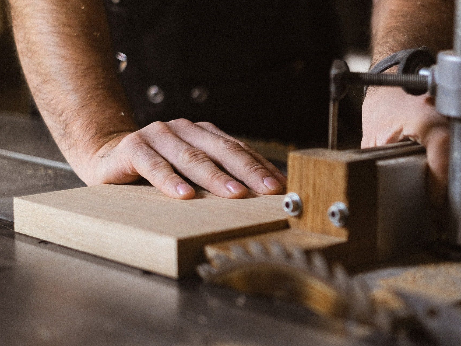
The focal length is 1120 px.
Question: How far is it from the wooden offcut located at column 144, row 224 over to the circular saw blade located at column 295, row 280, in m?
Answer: Around 0.184m, point to point.

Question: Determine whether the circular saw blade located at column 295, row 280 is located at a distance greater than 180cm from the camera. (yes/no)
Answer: No.

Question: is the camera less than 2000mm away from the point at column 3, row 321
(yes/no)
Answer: Yes.

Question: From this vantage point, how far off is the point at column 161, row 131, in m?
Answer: That's 1.137m.

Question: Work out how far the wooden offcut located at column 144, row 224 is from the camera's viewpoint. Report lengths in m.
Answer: Close to 0.921m.

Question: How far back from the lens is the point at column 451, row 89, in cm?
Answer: It's 84.8cm away.

